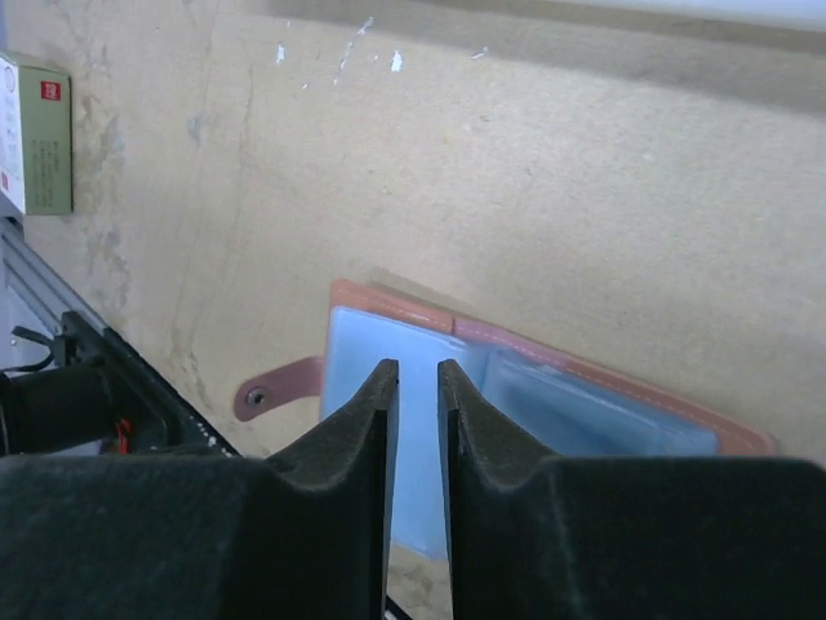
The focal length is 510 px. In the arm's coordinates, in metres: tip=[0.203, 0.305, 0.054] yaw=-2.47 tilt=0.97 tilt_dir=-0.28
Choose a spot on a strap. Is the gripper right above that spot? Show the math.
Strap: pixel (278, 388)
Where the gripper would land: (480, 351)
Error right in the picture ~ -0.093 m
Error up in the picture ~ -0.027 m
Picture right, in the arm's axes = (cos(yaw), sin(yaw)) = (cos(-2.47), sin(-2.47)) = (-0.783, -0.622)
Picture up, in the arm's axes = (-sin(yaw), cos(yaw)) = (0.622, -0.783)
Move = error right * picture right + error up * picture up = -0.093 * (-0.783, -0.622) + (-0.027) * (0.622, -0.783) = (0.056, 0.079) m
Target = tip + move = (0.203, 0.305) + (0.056, 0.079) = (0.259, 0.384) m
Length of the move = sqrt(0.056**2 + 0.079**2) = 0.097 m
Lined up (within 0.02 m)? 0.097 >= 0.02, so no
